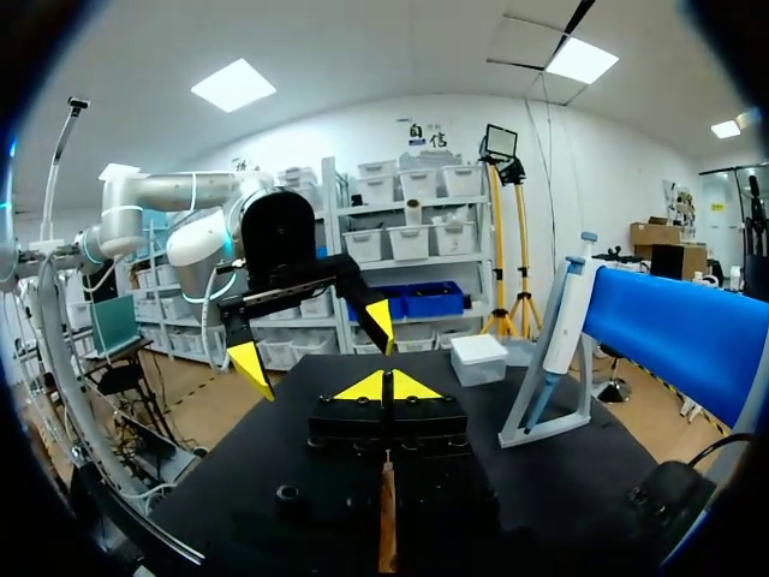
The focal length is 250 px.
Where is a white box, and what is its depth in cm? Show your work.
Position in the image: (410, 241)
Edges: (392, 244), (427, 241)
Size in the image = √((427 − 392)² + (244 − 241)²) = 35 px
Physical size ≈ 24.8 cm
Distance from the camera = focal length × physical size / size in the image = 250 × 24.8 / 35 = 177.1 cm
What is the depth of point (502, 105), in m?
1.999
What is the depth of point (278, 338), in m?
2.145
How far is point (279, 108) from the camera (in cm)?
198.4
